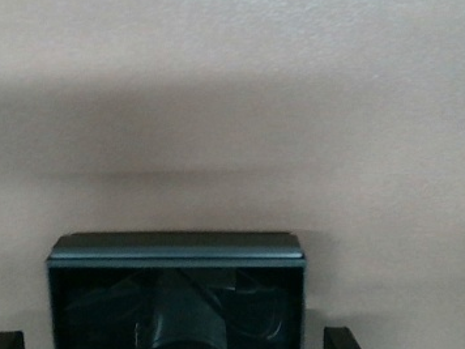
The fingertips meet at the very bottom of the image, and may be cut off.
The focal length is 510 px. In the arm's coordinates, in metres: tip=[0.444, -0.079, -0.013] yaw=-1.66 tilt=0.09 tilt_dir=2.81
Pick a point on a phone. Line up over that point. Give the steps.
Phone: at (176, 335)
Going straight down, the gripper lands at: (174, 339)
Error right in the image ≈ 0.002 m
Error up in the image ≈ 0.012 m
Image right, in the arm's axes = (cos(yaw), sin(yaw)) = (cos(-1.66), sin(-1.66)) = (-0.089, -0.996)
Image up, in the arm's axes = (-sin(yaw), cos(yaw)) = (0.996, -0.089)
Move = error right × image right + error up × image up = 0.002 × (-0.089, -0.996) + 0.012 × (0.996, -0.089) = (0.012, -0.003) m
Goal = tip + move = (0.444, -0.079) + (0.012, -0.003) = (0.456, -0.082) m
Length of the move = √(0.012² + (-0.003)²) = 0.012 m
Lined up before moving (within 0.02 m)? 0.012 < 0.02, so yes
